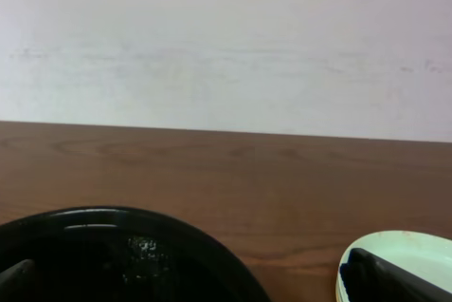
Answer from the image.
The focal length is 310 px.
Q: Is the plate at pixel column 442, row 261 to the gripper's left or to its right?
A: Right, no doubt.
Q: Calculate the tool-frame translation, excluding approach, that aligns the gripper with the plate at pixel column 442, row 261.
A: It's 25.8 cm to the right and 14.1 cm down in the gripper's frame.
